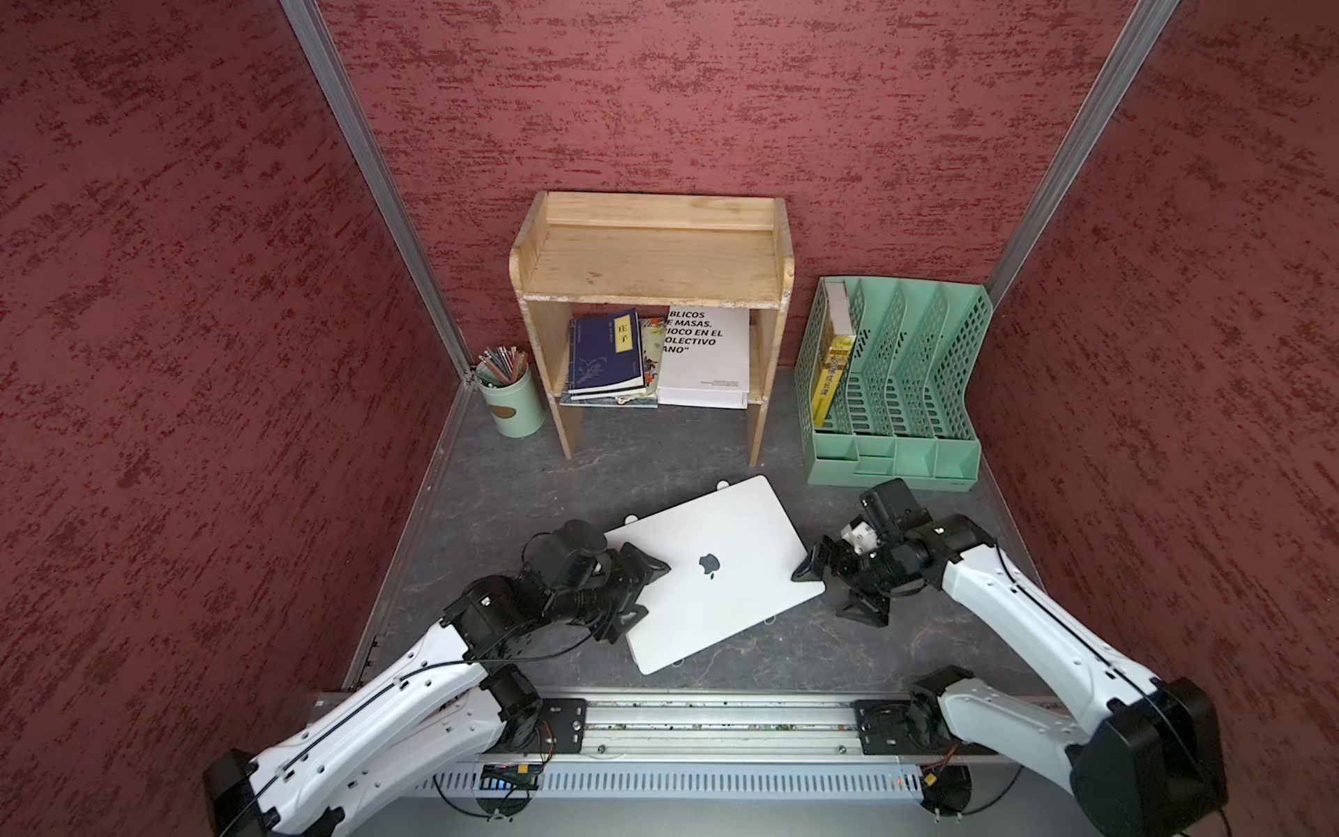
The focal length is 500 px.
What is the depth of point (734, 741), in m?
0.747
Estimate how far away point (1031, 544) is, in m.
1.000
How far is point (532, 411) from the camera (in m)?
1.058
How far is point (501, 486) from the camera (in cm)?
102.5
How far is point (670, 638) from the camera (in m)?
0.732
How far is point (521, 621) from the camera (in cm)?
51.3
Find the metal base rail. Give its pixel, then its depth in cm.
(559, 745), 73.7 cm
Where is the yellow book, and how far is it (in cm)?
(823, 400), 104.8 cm
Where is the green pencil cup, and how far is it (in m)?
(522, 416), 1.066 m
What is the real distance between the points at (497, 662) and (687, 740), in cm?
38.0
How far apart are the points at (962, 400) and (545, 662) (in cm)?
94.7
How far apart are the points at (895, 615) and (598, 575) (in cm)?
54.7
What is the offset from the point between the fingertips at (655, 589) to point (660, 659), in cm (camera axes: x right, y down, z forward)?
0.7, 9.6, -1.2
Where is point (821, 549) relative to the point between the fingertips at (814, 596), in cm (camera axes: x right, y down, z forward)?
-0.4, -8.6, -5.5
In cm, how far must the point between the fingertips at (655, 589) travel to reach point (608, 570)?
10.3
